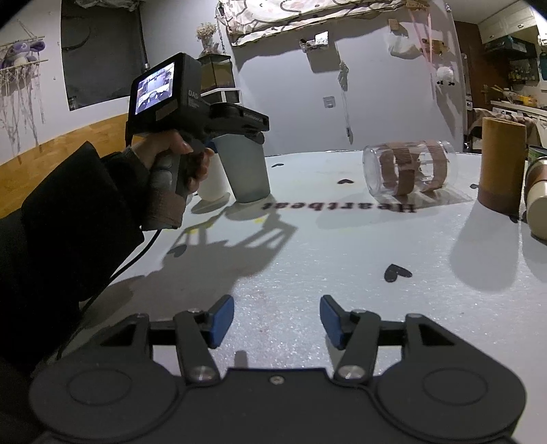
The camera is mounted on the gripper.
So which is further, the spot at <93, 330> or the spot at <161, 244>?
spot at <161, 244>

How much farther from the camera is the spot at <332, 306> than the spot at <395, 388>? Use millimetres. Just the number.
66

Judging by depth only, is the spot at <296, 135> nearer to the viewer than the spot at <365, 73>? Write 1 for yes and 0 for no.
0

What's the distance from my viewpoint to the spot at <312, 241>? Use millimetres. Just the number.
267

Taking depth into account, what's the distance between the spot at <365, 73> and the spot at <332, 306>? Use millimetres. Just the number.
1178

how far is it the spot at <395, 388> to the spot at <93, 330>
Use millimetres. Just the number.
261

